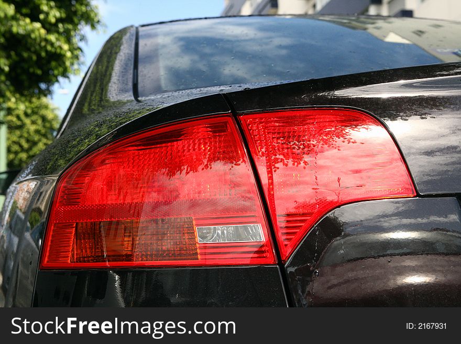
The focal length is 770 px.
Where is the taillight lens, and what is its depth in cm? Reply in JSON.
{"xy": [160, 202], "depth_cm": 91.4}
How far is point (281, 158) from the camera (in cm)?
90.6
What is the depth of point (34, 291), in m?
0.935
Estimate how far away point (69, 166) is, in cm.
96.1
